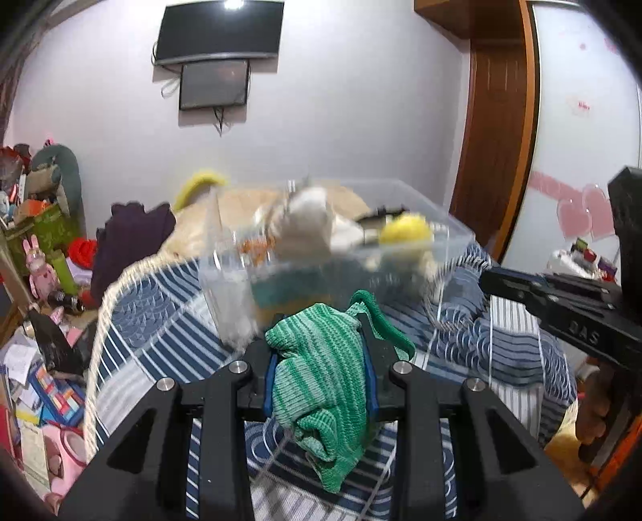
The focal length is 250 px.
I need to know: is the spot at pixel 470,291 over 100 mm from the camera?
Yes
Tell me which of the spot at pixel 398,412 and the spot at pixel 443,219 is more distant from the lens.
The spot at pixel 443,219
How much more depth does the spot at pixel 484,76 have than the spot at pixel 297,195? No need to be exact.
1211 mm
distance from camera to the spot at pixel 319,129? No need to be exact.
1459 mm
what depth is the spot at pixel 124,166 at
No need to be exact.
1057 mm
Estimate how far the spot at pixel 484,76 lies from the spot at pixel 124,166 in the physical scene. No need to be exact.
2857 mm
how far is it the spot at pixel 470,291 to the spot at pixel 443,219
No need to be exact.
94 mm
